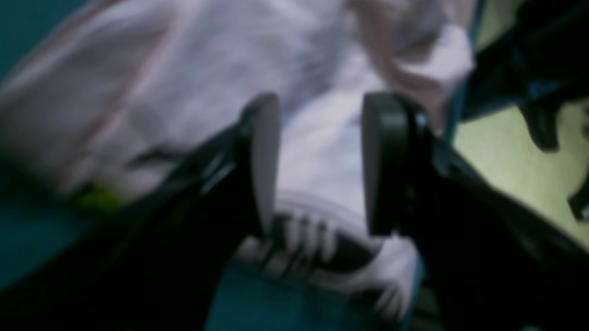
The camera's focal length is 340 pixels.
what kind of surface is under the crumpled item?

It's on a dark teal surface.

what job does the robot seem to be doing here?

It looks like it's handling or folding a piece of cloth.

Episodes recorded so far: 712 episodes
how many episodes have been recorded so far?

712 episodes

the depth at the spot at pixel <207, 30> in cm?

19.0 centimetres

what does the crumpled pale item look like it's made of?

Soft fabric

